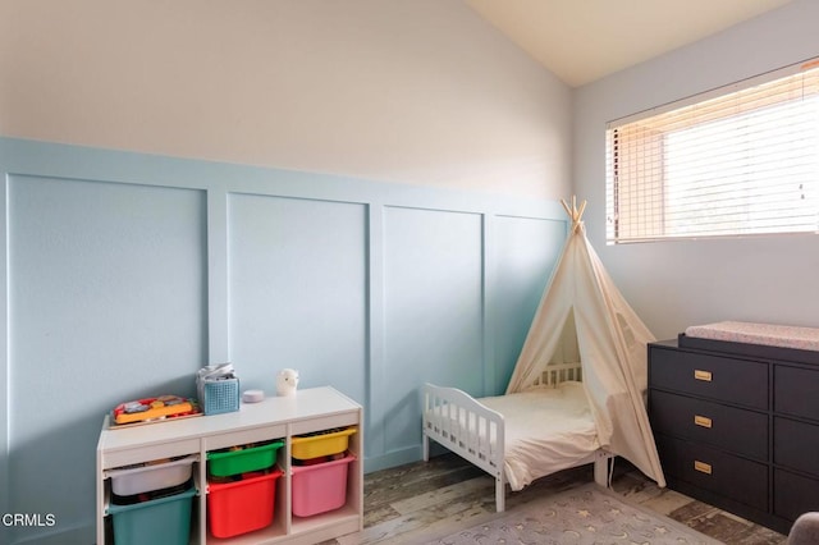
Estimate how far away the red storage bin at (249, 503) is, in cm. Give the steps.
Opposite edges: (207, 503), (275, 503)
Real span ≈ 29.8 cm
Span in the image = 275 - 207 = 68 px
Focal length ≈ 460 px
Distance from the camera = focal length × real span / span in the image = 460 × 29.8 / 68 = 201.6 cm
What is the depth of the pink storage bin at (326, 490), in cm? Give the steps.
Opposite edges: (292, 514), (353, 456)
Real span ≈ 39.7 cm
Span in the image = √((353 - 292)² + (514 - 456)²) = 84 px
Distance from the camera = focal length × real span / span in the image = 460 × 39.7 / 84 = 217.4 cm
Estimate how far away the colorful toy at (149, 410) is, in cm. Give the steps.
Opposite edges: (111, 416), (195, 402)
Real span ≈ 37.5 cm
Span in the image = √((195 - 111)² + (416 - 402)²) = 85 px
Distance from the camera = focal length × real span / span in the image = 460 × 37.5 / 85 = 202.9 cm
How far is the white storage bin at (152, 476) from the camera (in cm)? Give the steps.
Opposite edges: (111, 485), (192, 469)
Real span ≈ 33.2 cm
Span in the image = √((192 - 111)² + (485 - 469)²) = 83 px
Distance from the camera = focal length × real span / span in the image = 460 × 33.2 / 83 = 184.0 cm
